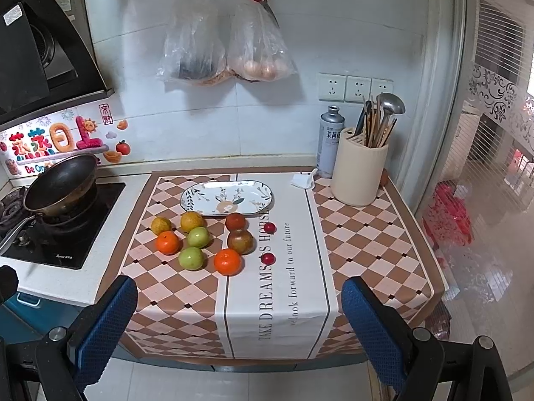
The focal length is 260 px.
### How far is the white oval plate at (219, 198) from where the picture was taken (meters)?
0.822 meters.

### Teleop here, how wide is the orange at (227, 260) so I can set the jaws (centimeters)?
6.5 centimeters.

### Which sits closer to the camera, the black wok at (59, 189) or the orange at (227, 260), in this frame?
The orange.

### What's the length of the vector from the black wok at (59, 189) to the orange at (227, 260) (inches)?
27.8 inches.

